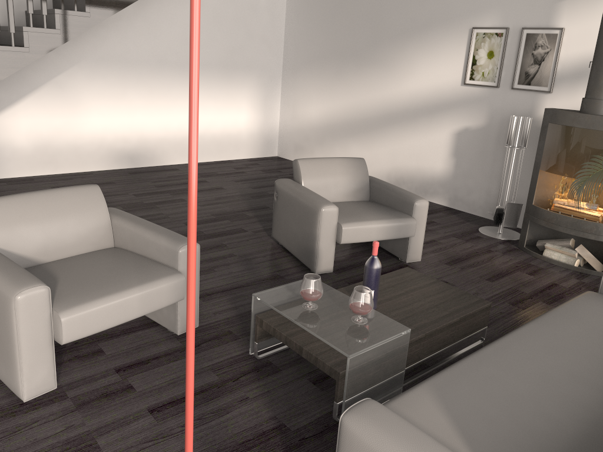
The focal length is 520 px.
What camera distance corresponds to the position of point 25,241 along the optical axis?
2.63 m

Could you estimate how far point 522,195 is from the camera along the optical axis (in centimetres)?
521

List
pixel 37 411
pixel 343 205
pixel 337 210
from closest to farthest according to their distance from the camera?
pixel 37 411, pixel 337 210, pixel 343 205

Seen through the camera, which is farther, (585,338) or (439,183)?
(439,183)

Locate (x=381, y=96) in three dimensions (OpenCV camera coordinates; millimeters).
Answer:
(981, -1341, 6417)

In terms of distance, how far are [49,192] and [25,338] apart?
945mm

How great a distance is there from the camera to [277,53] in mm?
7654

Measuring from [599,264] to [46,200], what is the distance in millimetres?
4025

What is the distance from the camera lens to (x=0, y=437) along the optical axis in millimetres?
2022

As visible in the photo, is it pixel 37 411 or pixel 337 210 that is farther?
pixel 337 210

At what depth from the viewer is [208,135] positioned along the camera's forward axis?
725 cm

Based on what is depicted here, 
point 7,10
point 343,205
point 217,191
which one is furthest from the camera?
point 217,191

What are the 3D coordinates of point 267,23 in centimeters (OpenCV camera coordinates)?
(-48, -259, 742)

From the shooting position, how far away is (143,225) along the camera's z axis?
2.88m

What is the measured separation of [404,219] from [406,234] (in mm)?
113

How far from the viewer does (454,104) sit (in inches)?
223

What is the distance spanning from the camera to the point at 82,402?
2.25 m

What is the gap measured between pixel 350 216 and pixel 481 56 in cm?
269

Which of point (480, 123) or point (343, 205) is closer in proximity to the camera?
point (343, 205)

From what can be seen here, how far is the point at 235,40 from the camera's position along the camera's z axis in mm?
7156

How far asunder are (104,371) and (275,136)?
5.87 metres

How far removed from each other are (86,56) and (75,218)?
3.79 meters

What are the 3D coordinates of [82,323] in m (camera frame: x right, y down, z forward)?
(-0.93, 0.50, 2.22)
